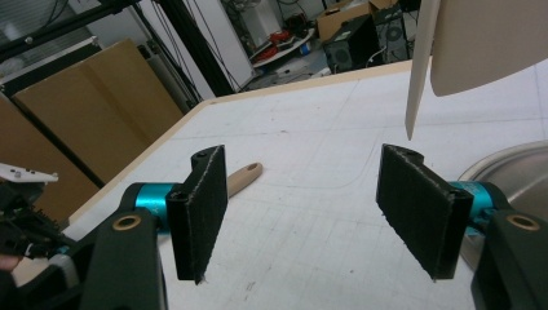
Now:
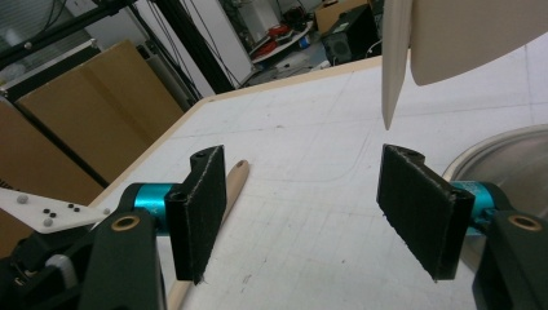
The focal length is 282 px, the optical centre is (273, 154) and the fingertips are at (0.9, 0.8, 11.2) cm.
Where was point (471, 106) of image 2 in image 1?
[481, 118]
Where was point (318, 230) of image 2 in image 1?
[325, 238]
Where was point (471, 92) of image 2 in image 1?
[480, 104]
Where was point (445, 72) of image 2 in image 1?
[463, 83]
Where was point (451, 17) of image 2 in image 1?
[474, 28]
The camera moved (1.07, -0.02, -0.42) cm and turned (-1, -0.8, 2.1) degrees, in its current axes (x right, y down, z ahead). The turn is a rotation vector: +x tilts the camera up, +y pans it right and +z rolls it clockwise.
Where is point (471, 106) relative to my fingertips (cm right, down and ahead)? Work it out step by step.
Same point in image 1: (481, 118)
Lens distortion: small
Corrected for the turn = (481, 118) rotated by (1, 0.8, -2.1) degrees = (486, 105)
Parallax in x = 486 - 471 = 15 px
Pixels from centre = 486 - 273 = 213 px
Depth = (focal length · move right - pixels from centre · move ahead) / parallax = (282 · 1.07 - 213 · (-0.42)) / 15 = (301.74 - (-89.46)) / 15 = 391.2 / 15 = 26.1 cm
Right of the camera ≈ 18.5 cm
Down from the camera ≈ -4.5 cm
Offset = (right, down, depth) - fingertips = (18.5, -4.5, 26.1) - (0.9, 0.8, 11.2) = (17.6, -5.3, 14.9) cm
Is that point where the fingertips would close? no
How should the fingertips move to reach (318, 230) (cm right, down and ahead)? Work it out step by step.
Same point in image 1: (325, 238)
Lens distortion: small
Corrected for the turn = (325, 238) rotated by (1, 0.8, -2.1) degrees = (332, 231)
Parallax in x = 332 - 318 = 14 px
Pixels from centre = 332 - 273 = 59 px
Depth = (focal length · move right - pixels from centre · move ahead) / parallax = (282 · 1.07 - 59 · (-0.42)) / 14 = (301.74 - (-24.78)) / 14 = 326.52 / 14 = 23.3 cm
Right of the camera = (x - centre x) · depth / focal length = (318 - 273) · 23.3 / 282 = 3.7 cm
Down from the camera = (y - centre y) · depth / focal length = (230 - 154) · 23.3 / 282 = 6.3 cm
Offset = (right, down, depth) - fingertips = (3.7, 6.3, 23.3) - (0.9, 0.8, 11.2) = (2.8, 5.5, 12.1) cm
Is that point where the fingertips would close? no
